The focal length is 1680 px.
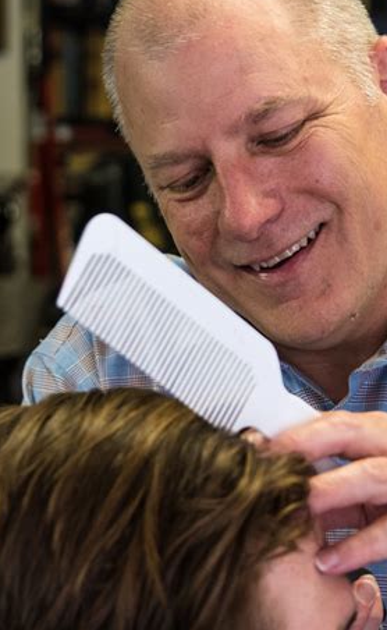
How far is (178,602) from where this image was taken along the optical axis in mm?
1236

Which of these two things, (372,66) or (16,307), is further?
(16,307)

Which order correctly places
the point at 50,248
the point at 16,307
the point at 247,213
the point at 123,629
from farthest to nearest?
the point at 50,248
the point at 16,307
the point at 247,213
the point at 123,629

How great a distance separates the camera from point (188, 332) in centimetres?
129

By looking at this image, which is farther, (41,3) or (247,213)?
(41,3)

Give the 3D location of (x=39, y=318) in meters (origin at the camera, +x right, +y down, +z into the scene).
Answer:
(-0.47, 0.01, 5.14)

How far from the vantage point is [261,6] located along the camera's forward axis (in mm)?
1650

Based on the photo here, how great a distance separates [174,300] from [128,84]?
19.0 inches

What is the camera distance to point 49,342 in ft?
5.88

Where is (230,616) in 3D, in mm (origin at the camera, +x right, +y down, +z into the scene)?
(28, 226, 1262)

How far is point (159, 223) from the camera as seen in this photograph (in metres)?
7.00

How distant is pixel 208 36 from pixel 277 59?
0.07 metres

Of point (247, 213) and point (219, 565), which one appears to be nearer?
point (219, 565)

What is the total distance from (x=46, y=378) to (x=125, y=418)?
0.48m

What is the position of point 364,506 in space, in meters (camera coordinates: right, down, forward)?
(0.15, 0.17, 1.47)

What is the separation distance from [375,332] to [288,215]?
181 mm

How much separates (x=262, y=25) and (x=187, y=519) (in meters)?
0.59

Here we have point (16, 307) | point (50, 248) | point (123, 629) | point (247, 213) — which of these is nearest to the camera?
point (123, 629)

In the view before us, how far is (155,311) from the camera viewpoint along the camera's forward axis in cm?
127

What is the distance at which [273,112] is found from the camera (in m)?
1.62

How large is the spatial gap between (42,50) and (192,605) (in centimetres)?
759

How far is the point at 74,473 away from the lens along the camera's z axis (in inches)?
49.4

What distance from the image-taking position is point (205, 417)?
132 cm
